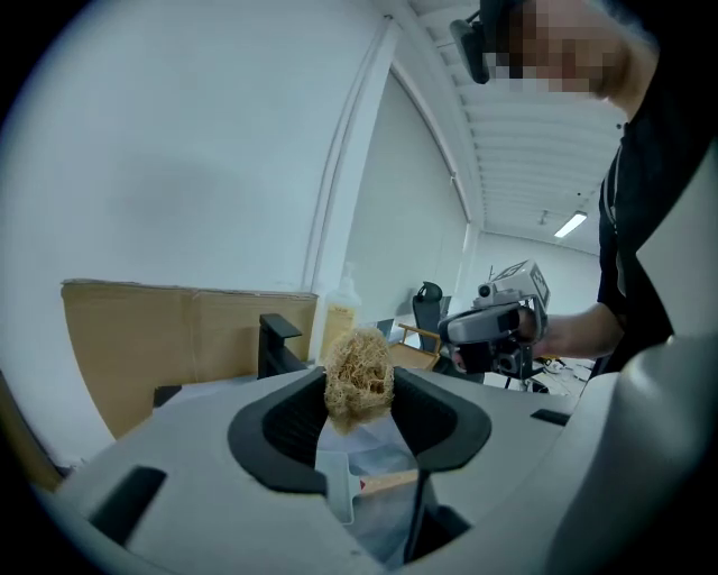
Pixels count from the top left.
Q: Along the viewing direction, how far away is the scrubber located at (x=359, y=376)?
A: Somewhere near 98 mm.
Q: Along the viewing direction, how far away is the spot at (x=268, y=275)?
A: Somewhere near 405 mm.
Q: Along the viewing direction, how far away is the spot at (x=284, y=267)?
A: Somewhere near 434 mm.
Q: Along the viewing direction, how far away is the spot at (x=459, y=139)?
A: Somewhere near 1425 mm.
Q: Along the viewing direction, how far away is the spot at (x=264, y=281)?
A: Somewhere near 399 mm.
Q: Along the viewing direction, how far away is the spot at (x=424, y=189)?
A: Somewhere near 1397 mm.
